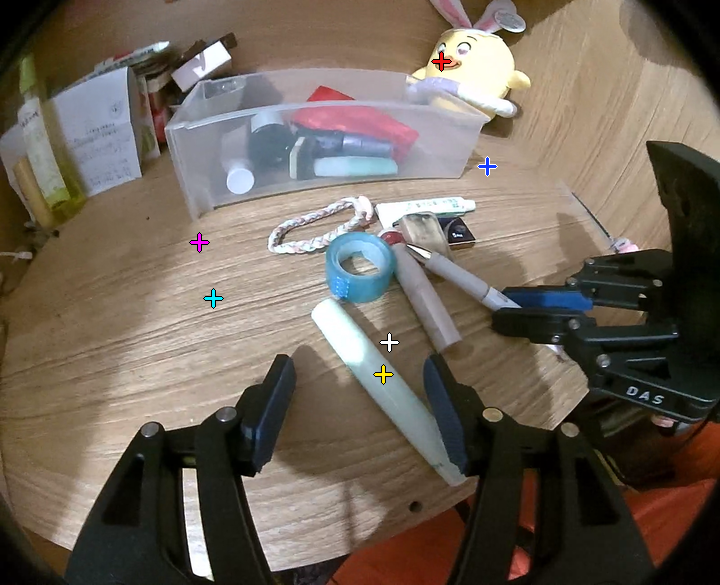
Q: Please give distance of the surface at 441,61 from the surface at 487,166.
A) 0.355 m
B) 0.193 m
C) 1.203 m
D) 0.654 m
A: B) 0.193 m
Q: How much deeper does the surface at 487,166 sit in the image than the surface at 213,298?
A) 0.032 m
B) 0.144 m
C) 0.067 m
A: B) 0.144 m
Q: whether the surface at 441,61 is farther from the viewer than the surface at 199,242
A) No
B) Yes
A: B) Yes
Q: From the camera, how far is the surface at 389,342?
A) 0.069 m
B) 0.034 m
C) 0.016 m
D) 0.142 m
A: D) 0.142 m
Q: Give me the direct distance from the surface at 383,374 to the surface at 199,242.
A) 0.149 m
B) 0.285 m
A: A) 0.149 m
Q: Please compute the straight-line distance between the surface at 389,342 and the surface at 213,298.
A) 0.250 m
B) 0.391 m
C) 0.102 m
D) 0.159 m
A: C) 0.102 m
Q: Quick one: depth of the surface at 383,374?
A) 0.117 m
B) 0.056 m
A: A) 0.117 m
